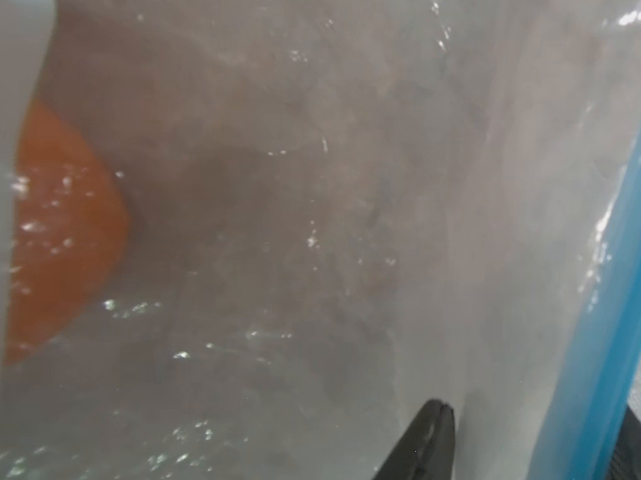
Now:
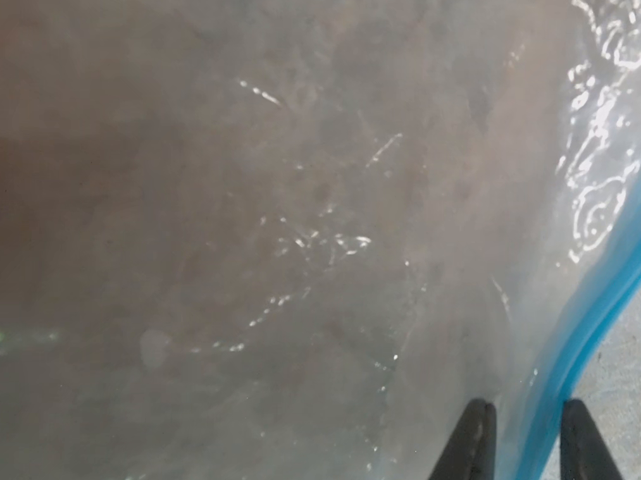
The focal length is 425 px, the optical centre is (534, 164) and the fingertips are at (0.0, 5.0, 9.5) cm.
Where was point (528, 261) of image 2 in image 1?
[536, 273]
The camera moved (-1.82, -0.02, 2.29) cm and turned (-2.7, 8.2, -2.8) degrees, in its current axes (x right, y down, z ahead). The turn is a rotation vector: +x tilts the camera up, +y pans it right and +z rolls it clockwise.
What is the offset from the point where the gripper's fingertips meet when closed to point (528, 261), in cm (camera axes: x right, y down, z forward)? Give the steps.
Match in image 1: (536, 273)
Lens distortion: small
Without the rotation = (536, 273) rotated by (2.7, -8.2, 2.8) degrees = (470, 251)
Parallax in x = 470 - 528 = -58 px
Pixels from centre = 470 - 534 = -64 px
Depth = (focal length × move right - pixels from centre × move ahead) / parallax = (425 × (-1.82) - (-64) × 2.29) / (-58) = (-773.5 - (-146.56)) / (-58) = -626.94 / (-58) = 10.8 cm
Right of the camera ≈ -0.2 cm
Down from the camera ≈ 2.3 cm
From the fingertips = (right, down, depth) - fingertips = (-0.2, 2.3, 10.8) - (0.0, 5.0, 9.5) = (-0.2, -2.7, 1.3) cm
Is that point where the fingertips would close? no
